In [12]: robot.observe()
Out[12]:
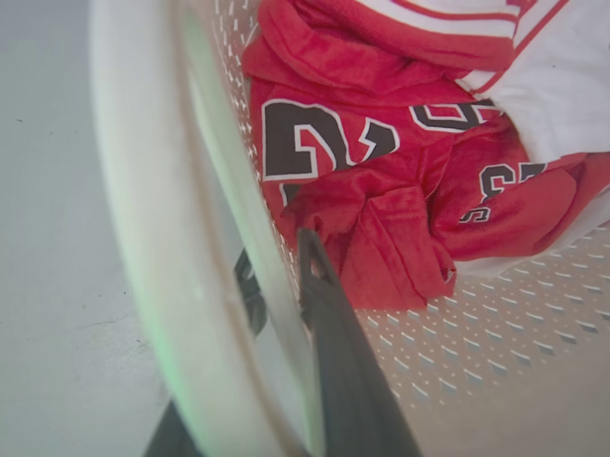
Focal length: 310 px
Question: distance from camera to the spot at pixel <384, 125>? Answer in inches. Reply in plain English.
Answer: The distance from the camera to the spot at pixel <384, 125> is 8.1 inches.

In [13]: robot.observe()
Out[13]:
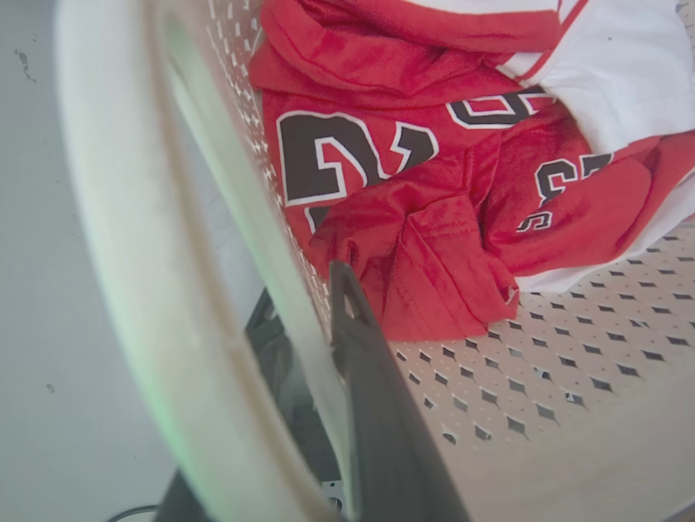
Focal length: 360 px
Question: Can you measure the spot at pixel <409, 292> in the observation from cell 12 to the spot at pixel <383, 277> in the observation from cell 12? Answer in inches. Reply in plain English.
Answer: In the real scene, the spot at pixel <409, 292> in the observation from cell 12 and the spot at pixel <383, 277> in the observation from cell 12 are separated by 0.8 inches, point to point.

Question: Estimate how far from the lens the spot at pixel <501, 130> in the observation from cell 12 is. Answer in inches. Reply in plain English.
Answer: Looking through the camera, the spot at pixel <501, 130> in the observation from cell 12 is about 7.8 inches away.

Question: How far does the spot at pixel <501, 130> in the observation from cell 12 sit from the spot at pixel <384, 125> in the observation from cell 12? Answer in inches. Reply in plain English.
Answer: The segment joining the spot at pixel <384, 125> in the observation from cell 12 and the spot at pixel <501, 130> in the observation from cell 12 has a length of 2.8 inches.

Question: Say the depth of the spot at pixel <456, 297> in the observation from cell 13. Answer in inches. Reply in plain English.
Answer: Along the camera's viewing axis, the spot at pixel <456, 297> in the observation from cell 13 is 8.4 inches out.

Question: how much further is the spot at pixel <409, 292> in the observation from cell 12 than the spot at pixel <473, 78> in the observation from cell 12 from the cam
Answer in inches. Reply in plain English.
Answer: The extra depth of the spot at pixel <409, 292> in the observation from cell 12 over the spot at pixel <473, 78> in the observation from cell 12 is 1.3 inches.

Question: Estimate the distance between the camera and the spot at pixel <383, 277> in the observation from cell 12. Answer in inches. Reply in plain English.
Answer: Seen from the camera, the spot at pixel <383, 277> in the observation from cell 12 lies at a depth of 8.5 inches.

